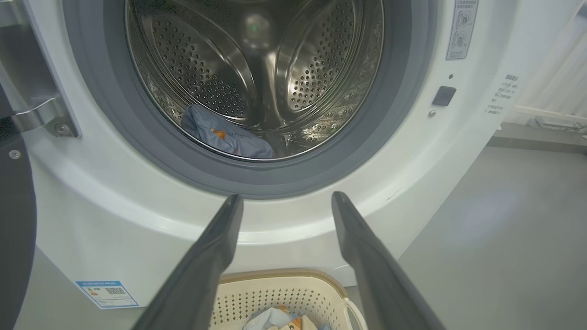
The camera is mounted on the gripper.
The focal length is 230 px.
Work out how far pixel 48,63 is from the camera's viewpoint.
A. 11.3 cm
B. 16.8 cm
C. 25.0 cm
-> B.
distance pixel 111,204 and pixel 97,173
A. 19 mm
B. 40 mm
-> B.
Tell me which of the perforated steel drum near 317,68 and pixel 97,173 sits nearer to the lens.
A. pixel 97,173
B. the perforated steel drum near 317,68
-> A.
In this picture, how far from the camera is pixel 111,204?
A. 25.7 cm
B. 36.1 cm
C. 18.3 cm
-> A.
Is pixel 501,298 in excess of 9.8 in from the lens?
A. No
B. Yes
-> B.
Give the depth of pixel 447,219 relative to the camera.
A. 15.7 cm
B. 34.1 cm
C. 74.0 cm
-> C.
